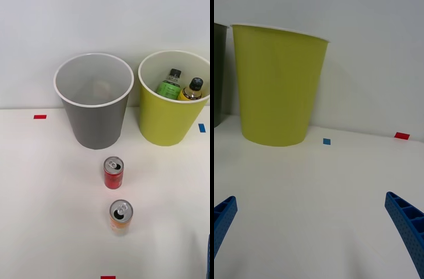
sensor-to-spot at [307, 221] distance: 25.8 centimeters.
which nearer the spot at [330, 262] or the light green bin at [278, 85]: The spot at [330, 262].
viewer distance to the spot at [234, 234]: 22.0 centimeters.
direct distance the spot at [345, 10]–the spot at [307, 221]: 48.1 centimeters.
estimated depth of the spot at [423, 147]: 59.4 centimeters.
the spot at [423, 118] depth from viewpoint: 61.4 centimeters.
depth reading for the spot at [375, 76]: 55.5 centimeters.
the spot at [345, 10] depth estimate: 48.4 centimeters.
